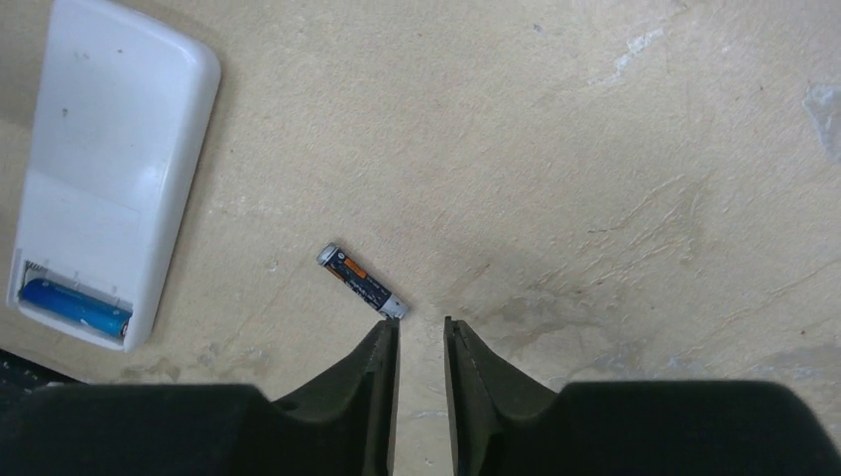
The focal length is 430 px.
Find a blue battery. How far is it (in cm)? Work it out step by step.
Pixel: (45, 293)
Edge pixels: (24, 286), (126, 326)
Apparent span = sqrt((126 - 24)**2 + (326 - 286)**2) = 110 px
Real span ~ 4.4 cm
Depth = focal length * real span / apparent span = 430 * 4.4 / 110 = 17.2 cm
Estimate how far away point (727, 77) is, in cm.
15.5
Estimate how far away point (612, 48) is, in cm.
15.3
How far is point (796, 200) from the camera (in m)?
0.166
